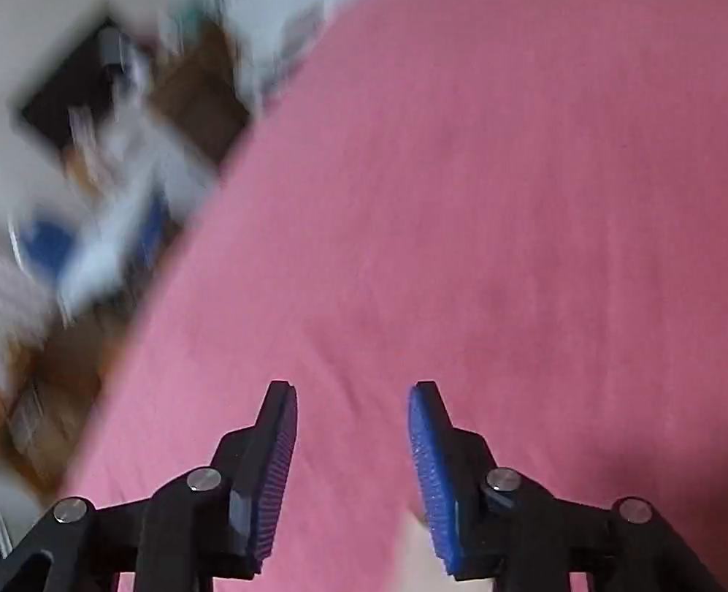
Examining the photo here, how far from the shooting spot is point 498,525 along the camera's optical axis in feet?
0.242

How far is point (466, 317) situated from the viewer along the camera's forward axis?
0.414 meters

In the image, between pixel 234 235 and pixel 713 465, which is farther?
pixel 234 235

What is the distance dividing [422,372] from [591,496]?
0.193 meters

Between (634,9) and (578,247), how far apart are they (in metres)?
0.463

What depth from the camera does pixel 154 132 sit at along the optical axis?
5.492 ft

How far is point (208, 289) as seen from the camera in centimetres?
73.7

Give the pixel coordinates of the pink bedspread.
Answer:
[578, 202]

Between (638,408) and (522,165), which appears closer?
(638,408)

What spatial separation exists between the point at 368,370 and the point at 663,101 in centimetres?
44.8

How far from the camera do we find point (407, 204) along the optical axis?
1.810 feet

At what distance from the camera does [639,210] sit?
35.5cm

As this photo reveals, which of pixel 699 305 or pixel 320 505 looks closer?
pixel 699 305

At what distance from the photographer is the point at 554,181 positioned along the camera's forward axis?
43.2cm

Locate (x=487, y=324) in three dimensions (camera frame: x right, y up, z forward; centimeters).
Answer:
(11.2, -2.7, 39.6)

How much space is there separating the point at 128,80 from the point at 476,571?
6.866 ft

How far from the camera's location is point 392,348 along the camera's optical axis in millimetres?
445

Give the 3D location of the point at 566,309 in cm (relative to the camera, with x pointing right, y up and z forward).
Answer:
(17.3, -1.3, 35.6)
